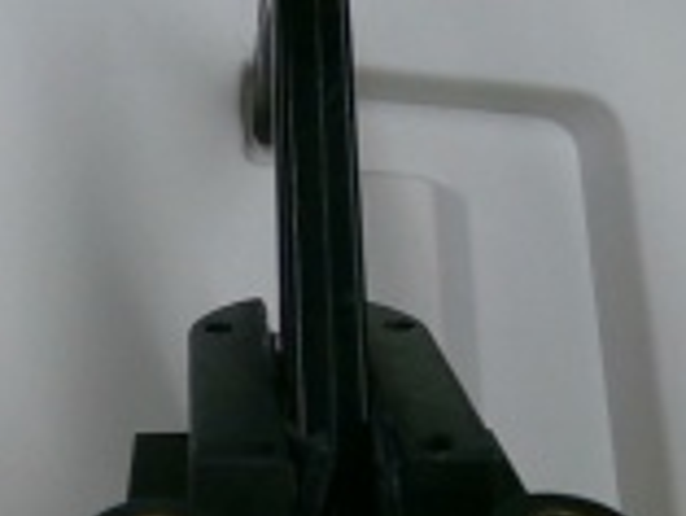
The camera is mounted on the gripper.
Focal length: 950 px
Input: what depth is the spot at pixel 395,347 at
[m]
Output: 0.097 m.
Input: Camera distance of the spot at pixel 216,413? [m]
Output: 0.084 m from the camera.
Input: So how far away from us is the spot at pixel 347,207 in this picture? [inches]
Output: Depth: 3.7 in.
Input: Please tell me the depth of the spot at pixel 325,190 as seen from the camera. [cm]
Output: That's 9.5 cm.
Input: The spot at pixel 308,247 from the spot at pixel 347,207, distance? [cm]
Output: Estimated: 0.6 cm.
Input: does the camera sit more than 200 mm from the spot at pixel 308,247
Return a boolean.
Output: false
